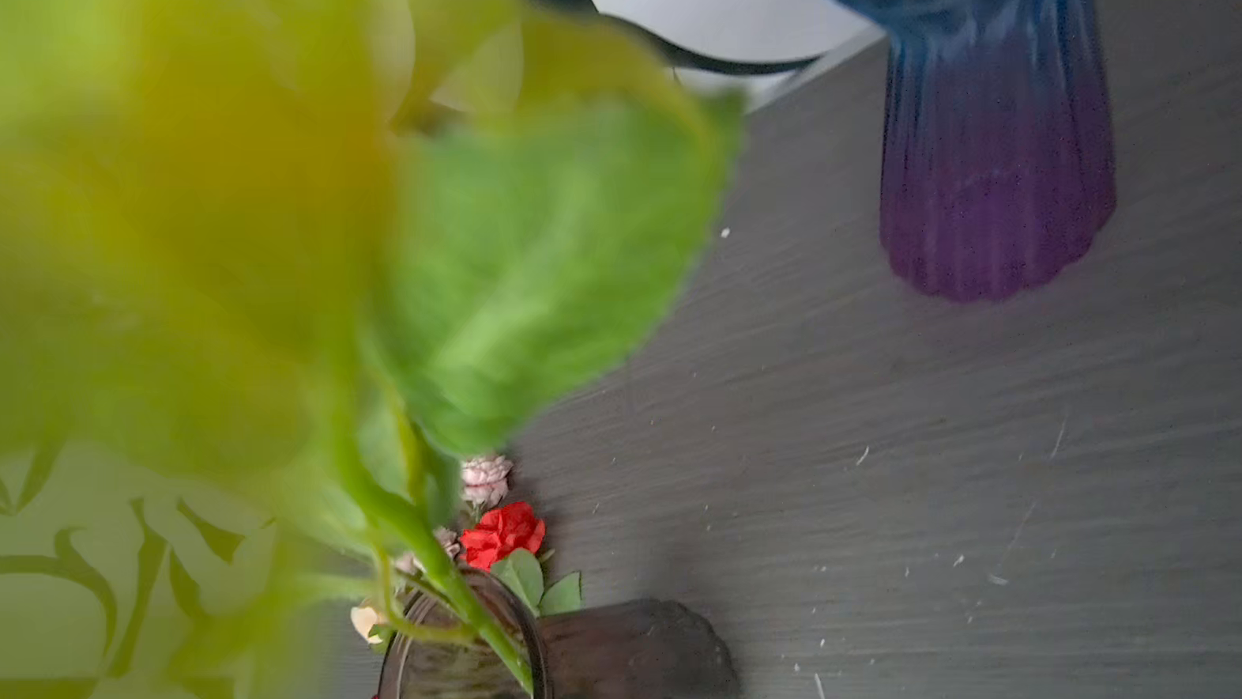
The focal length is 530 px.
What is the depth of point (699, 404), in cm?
42.3
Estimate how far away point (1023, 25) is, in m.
0.19
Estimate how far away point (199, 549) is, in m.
0.78
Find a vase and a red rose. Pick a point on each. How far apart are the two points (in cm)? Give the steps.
Vase: pixel (997, 176), depth ~ 24.5 cm
Red rose: pixel (513, 529), depth ~ 45.7 cm
Difference across the image ~ 30.8 cm
Depth difference = 45.7 - 24.5 = 21.2 cm
Straight-line distance = sqrt(difference across the image**2 + depth difference**2) = sqrt(30.8**2 + 21.2**2) = 37.4 cm
